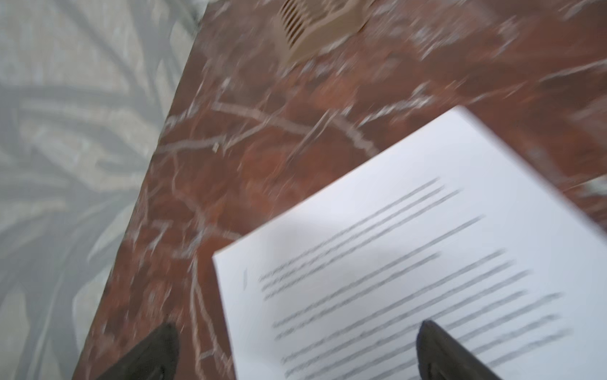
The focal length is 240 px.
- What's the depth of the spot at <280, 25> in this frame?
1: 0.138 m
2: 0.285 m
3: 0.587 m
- 2: 0.285 m
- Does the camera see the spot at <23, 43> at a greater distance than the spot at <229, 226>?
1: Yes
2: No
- 1: Yes
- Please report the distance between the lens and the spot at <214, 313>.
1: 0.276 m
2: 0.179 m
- 2: 0.179 m
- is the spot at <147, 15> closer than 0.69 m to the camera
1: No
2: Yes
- 2: Yes
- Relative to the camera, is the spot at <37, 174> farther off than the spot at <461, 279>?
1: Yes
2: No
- 1: Yes
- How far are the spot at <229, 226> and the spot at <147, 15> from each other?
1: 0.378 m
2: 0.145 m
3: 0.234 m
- 1: 0.378 m
